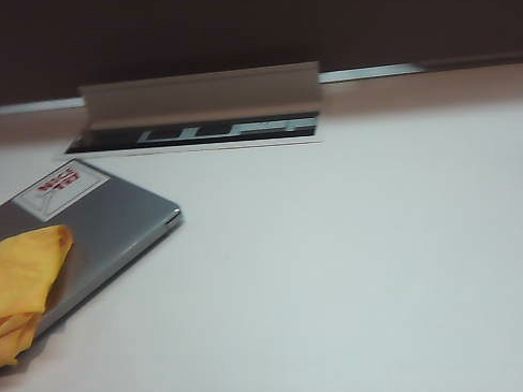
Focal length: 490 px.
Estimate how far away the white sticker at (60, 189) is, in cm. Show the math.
True span: about 9.3 cm
Endpoints: (27, 211), (93, 168)
Span in the image = sqrt((93 - 27)^2 + (211 - 168)^2) = 79 px
Depth = focal length * true span / span in the image = 490 * 9.3 / 79 = 57.7 cm
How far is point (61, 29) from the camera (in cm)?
69.6
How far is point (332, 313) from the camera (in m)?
0.422
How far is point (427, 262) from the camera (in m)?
0.442
